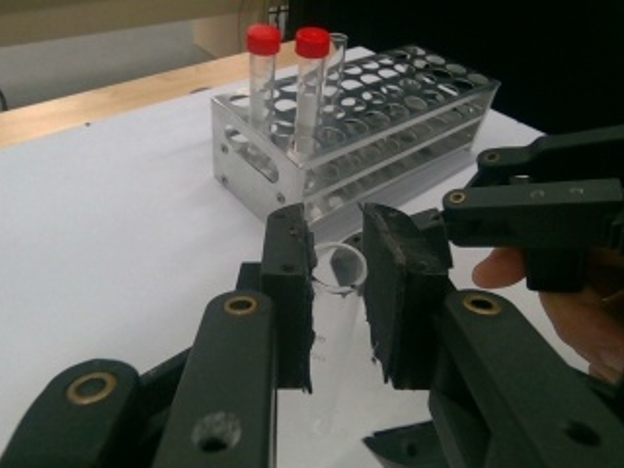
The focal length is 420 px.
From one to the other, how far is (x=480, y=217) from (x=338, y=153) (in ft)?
0.531

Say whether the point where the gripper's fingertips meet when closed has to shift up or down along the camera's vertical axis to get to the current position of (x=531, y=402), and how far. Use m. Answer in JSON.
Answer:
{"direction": "down", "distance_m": 0.019}

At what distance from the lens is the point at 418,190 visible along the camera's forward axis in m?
0.382

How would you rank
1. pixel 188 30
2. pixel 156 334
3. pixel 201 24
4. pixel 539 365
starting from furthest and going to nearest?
pixel 188 30, pixel 201 24, pixel 156 334, pixel 539 365

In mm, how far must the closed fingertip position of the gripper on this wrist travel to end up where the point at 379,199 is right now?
260

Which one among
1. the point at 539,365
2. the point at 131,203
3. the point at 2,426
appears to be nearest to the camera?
the point at 539,365

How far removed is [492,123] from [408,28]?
851 mm

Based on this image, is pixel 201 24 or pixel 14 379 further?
pixel 201 24

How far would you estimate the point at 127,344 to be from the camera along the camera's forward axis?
0.785 ft

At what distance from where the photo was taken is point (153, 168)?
1.170 feet

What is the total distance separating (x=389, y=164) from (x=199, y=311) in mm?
196

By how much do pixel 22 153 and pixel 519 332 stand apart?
15.93 inches

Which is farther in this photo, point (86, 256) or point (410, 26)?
point (410, 26)

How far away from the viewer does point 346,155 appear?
0.993 ft

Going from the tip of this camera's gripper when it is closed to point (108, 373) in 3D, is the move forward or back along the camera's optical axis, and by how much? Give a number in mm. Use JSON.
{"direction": "back", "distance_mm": 52}

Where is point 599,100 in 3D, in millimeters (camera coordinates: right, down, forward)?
(585, -273, 888)

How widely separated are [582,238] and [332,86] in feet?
0.812

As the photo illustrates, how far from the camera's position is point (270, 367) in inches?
2.33

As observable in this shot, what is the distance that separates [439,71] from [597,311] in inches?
11.89

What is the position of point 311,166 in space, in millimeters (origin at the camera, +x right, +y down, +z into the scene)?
(-1, -43, 269)

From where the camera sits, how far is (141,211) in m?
0.318

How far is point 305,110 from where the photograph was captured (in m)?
0.286

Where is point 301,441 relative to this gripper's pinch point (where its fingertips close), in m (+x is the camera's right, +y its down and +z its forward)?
(-0.010, 0.104, 0.103)

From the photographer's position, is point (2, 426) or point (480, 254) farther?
point (480, 254)

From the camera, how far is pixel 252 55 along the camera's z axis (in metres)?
0.260

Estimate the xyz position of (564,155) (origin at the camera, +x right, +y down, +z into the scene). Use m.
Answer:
(0.078, -0.025, 0.135)

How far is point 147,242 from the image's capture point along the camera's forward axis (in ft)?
0.973
